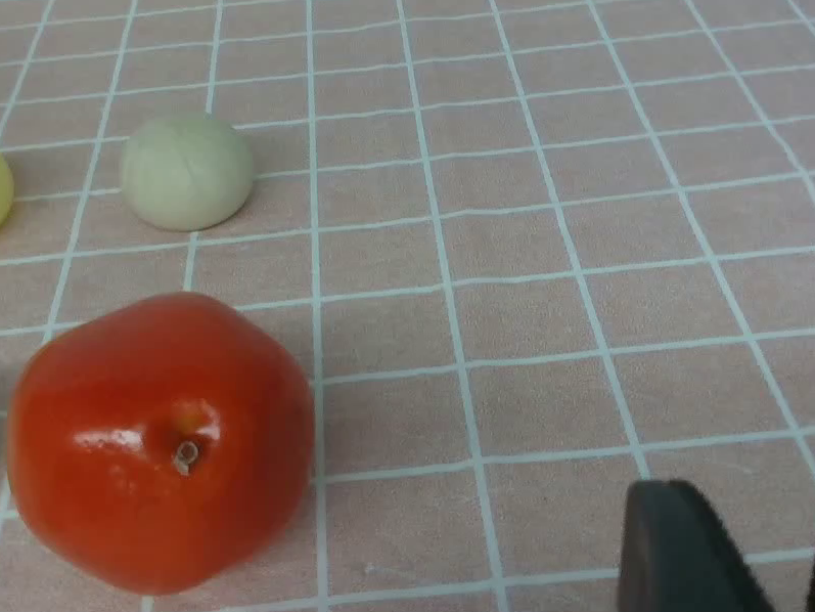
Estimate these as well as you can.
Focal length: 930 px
Operator: Camera-to-red fruit seen at (163,442) range?
Robot: 212 mm
Operator: The red fruit seen at (163,442) width?
Robot: 76 mm
